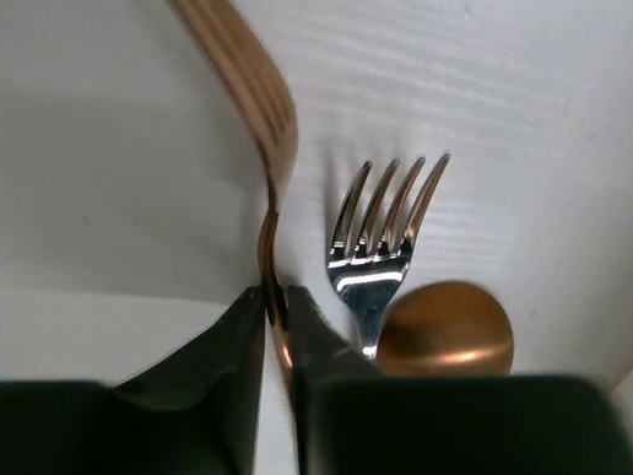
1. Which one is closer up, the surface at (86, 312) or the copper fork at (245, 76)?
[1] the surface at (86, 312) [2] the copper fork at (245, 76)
2
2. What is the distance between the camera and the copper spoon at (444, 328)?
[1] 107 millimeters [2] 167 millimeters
2
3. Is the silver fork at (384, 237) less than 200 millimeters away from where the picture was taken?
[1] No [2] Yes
2
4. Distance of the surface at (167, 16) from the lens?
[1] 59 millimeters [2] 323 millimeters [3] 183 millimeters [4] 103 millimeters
4
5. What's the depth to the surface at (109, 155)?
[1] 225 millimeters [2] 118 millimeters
2
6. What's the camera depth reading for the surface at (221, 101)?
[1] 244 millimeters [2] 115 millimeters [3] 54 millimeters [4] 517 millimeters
2
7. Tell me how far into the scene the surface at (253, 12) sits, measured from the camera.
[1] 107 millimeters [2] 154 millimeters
1
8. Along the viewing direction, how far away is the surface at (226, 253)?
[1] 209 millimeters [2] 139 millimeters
2
